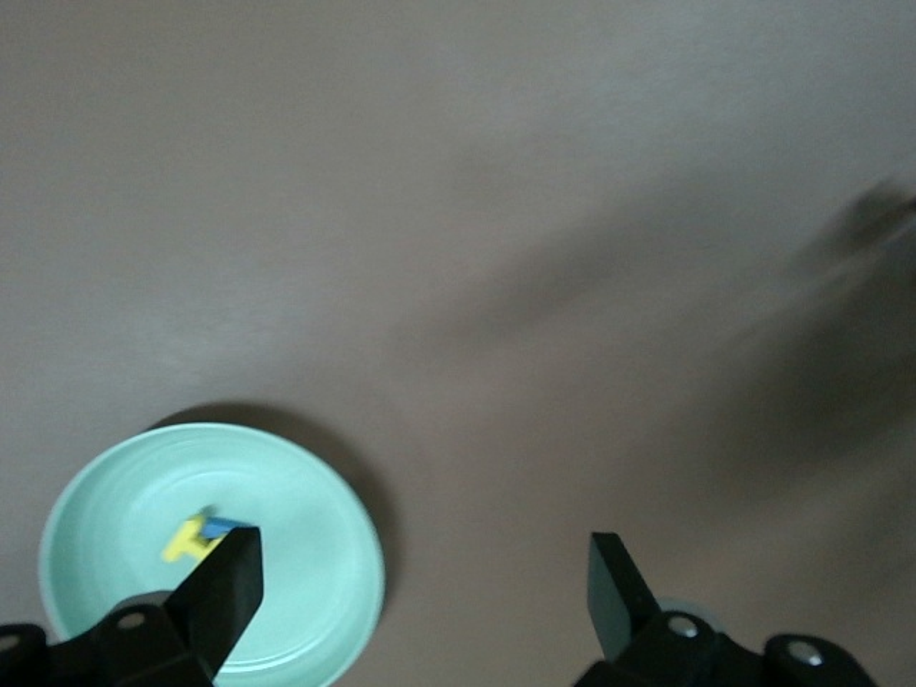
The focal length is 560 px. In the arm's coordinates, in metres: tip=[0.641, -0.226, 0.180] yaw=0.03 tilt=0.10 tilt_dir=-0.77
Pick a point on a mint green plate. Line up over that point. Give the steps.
Mint green plate: at (116, 515)
Going straight down, the gripper lands at: (425, 402)
Offset right in the image ≈ -0.193 m
Offset up in the image ≈ -0.065 m
Image right, in the arm's axes = (cos(yaw), sin(yaw)) = (cos(0.03), sin(0.03)) = (1.000, 0.030)
Image up, in the arm's axes = (-sin(yaw), cos(yaw)) = (-0.030, 1.000)
Move = offset right × image right + offset up × image up = -0.193 × (1.000, 0.030) + (-0.065) × (-0.030, 1.000) = (-0.191, -0.071) m
Goal = tip + move = (0.641, -0.226) + (-0.191, -0.071) = (0.450, -0.297) m
Distance to move = √((-0.191)² + (-0.071)²) = 0.204 m
Lined up to begin with (within 0.02 m)? 0.204 ≥ 0.02, so no
